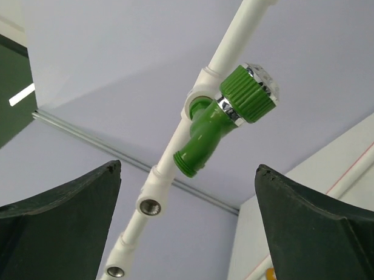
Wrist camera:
Q1. What's farther from the viewpoint: the green faucet at <226, 117> or the point at <123, 45>?
A1. the point at <123, 45>

Q2. What's farther from the viewpoint: the point at <161, 237> or the point at <237, 204>?
A2. the point at <237, 204>

Q3. What's farther from the viewpoint: the point at <136, 185> or the point at <349, 153>?
A3. the point at <136, 185>

Q4. What's farther from the viewpoint: the point at <68, 90> or the point at <262, 269>?
A4. the point at <68, 90>

Q5. what's the real distance the point at <161, 237> to the green faucet at <226, 117>
(Unit: m)
A5. roughly 0.801m

Q6. how far is it the point at <136, 185> to the point at <349, 153>
(Unit: m)
A6. roughly 0.725m

